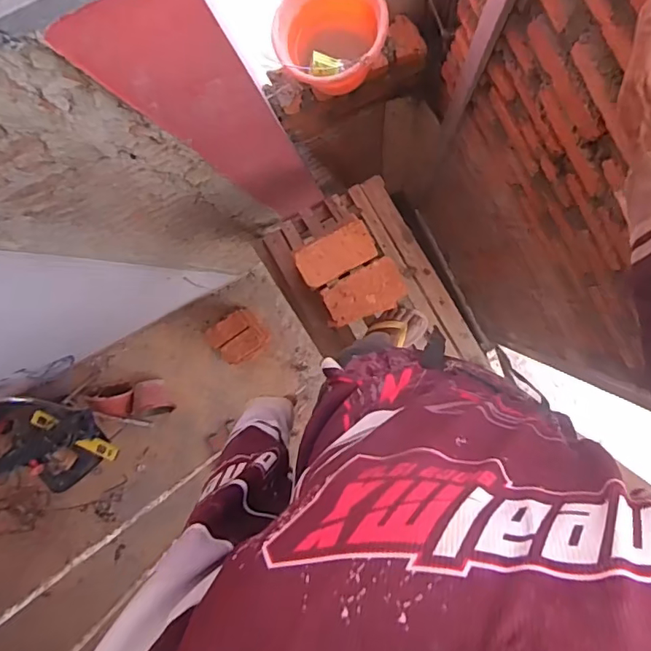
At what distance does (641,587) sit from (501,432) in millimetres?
167

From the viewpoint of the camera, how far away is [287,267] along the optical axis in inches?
62.19

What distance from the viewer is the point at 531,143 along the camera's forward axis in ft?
3.225

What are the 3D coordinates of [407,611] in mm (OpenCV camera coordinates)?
(32, 110, 205)

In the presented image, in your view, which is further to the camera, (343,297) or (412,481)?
(343,297)

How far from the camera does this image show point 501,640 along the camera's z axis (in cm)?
18.9

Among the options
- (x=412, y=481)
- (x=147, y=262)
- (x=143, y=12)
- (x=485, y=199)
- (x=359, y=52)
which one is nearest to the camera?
(x=412, y=481)

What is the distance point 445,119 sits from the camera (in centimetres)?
149.0

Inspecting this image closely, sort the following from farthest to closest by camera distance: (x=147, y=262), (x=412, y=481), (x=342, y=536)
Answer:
(x=147, y=262) > (x=412, y=481) > (x=342, y=536)

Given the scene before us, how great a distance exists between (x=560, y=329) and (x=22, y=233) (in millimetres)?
1416

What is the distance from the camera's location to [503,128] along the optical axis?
110.3cm

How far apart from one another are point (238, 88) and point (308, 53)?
40.4 centimetres

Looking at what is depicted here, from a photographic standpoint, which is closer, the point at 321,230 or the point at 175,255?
the point at 321,230

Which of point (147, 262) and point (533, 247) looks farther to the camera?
point (147, 262)

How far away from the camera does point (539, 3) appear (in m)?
0.694

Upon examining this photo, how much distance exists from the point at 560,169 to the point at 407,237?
23.84 inches

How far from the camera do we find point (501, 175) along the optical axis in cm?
125.4

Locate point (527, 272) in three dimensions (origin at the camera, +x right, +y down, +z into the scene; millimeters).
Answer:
(611, -162, 1524)

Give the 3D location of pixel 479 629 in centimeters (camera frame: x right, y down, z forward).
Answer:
(5.7, 11.1, 19.4)

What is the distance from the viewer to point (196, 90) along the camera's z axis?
881mm

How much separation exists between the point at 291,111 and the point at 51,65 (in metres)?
0.736

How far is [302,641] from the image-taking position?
0.214m

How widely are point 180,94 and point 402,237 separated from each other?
2.621ft
